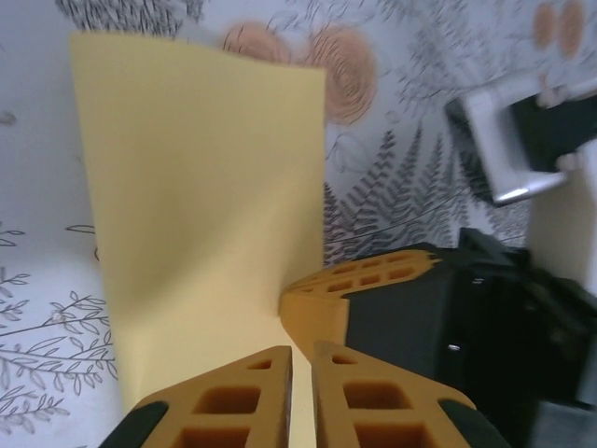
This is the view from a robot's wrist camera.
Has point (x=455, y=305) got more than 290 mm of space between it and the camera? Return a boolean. false
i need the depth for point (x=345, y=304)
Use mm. approx. 126 mm
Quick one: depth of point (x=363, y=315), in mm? approx. 126 mm
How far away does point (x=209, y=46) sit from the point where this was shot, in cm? approx. 12.2 cm
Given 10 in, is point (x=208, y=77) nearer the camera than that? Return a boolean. true
